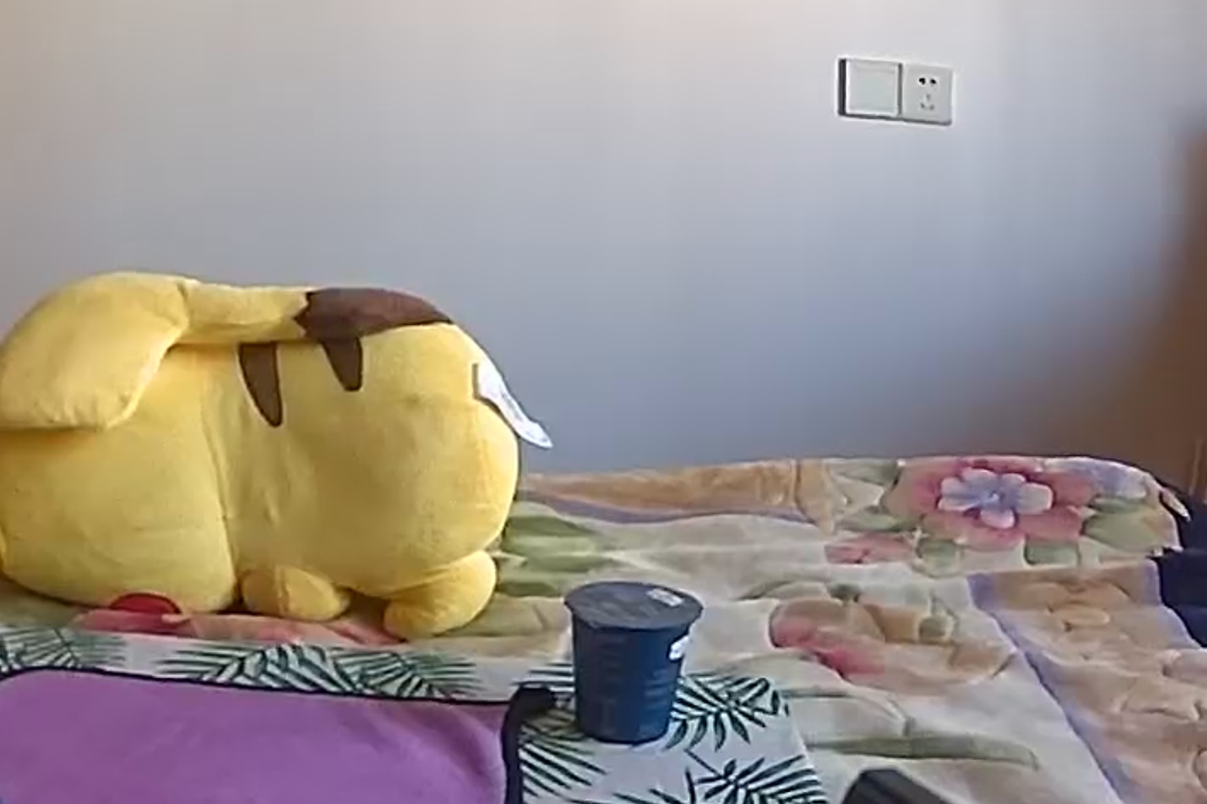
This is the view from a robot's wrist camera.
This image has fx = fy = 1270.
Q1. In a horizontally flipped print of this photo, which half, left or right, should you tell a friend to check for the yellow plush toy?
A1. right

Q2. If a robot sorting these two by position mixed up its rule and ordered them left-to-right instead of right-to-left, which comes first, the dark blue cup or the yellow plush toy?
A2. the yellow plush toy

